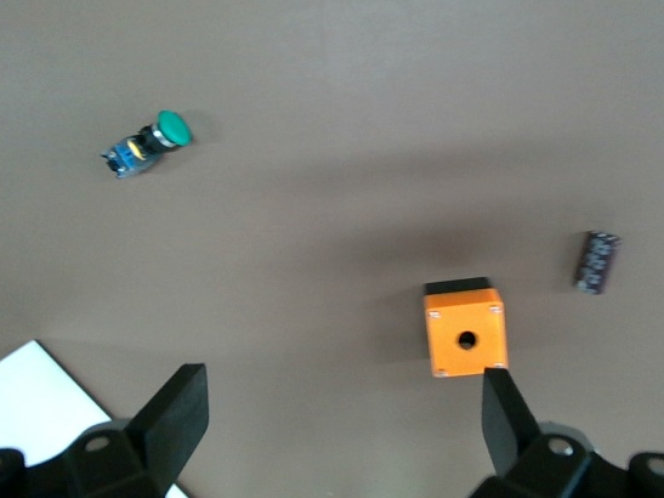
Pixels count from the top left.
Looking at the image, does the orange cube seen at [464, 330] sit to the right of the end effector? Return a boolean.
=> true
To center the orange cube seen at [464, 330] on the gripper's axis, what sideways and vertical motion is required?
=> right by 9.6cm, down by 9.5cm
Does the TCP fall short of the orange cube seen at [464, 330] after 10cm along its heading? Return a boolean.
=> true
